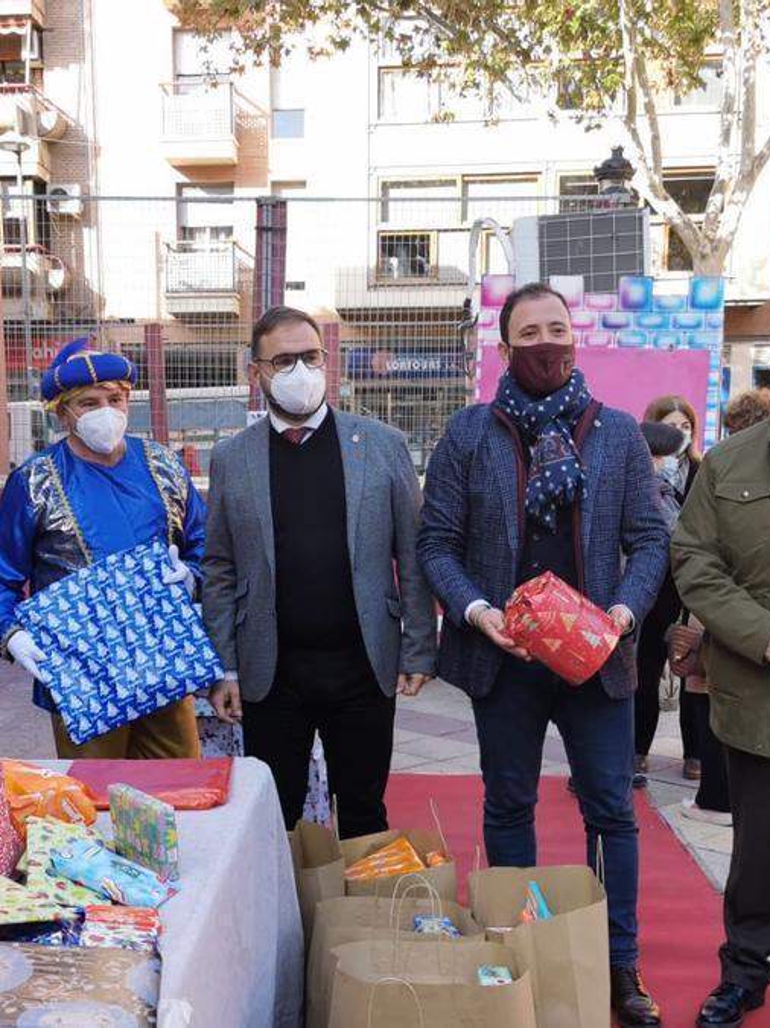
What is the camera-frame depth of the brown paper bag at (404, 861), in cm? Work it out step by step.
Opposite edges: (342, 860), (454, 864)
True size across the view ≈ 27.3 cm
Size in the image = sqrt((454 - 342)^2 + (864 - 860)^2) = 112 px
Focal length ≈ 1100 px
Depth = focal length * true size / size in the image = 1100 * 27.3 / 112 = 268.1 cm
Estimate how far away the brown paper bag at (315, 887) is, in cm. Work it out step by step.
Opposite edges: (290, 831), (308, 948)
True size across the view ≈ 28.4 cm
Size in the image = sqrt((308 - 290)^2 + (948 - 831)^2) = 118 px
Depth = focal length * true size / size in the image = 1100 * 28.4 / 118 = 264.7 cm
